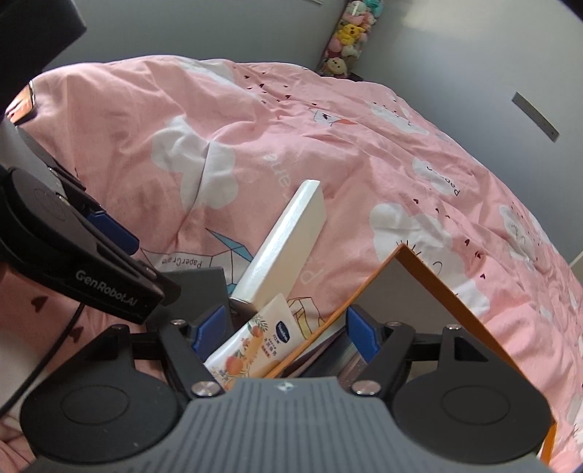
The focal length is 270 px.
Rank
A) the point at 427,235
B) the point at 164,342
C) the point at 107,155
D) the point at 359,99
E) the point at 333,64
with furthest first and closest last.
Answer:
the point at 333,64, the point at 359,99, the point at 427,235, the point at 107,155, the point at 164,342

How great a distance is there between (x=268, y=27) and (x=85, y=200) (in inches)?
71.66

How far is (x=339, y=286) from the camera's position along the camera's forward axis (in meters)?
0.295

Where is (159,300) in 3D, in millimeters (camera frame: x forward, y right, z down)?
(117, -60, 26)

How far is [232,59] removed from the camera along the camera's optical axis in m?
1.389

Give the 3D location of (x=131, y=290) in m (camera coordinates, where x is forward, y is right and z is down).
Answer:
(0.100, -0.065, 0.019)

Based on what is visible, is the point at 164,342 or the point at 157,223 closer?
the point at 164,342

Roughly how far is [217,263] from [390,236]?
0.242m

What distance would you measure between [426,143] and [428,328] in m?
0.630

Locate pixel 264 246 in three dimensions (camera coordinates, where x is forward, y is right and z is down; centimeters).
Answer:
(25.6, -2.1, 0.1)

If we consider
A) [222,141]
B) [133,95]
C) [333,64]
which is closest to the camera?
[133,95]

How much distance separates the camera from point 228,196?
269 millimetres

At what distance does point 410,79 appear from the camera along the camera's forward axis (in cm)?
163.9

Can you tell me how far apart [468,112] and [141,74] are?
2041 millimetres

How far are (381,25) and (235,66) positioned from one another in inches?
72.87

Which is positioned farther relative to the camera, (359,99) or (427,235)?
(359,99)

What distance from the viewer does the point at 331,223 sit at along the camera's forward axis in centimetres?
33.3

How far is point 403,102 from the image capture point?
1120 mm

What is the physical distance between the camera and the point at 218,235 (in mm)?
261

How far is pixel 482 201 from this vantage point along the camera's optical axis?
59.9 centimetres

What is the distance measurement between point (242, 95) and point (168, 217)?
0.278m

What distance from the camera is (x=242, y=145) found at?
0.307 meters

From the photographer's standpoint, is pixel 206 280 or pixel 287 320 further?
pixel 287 320
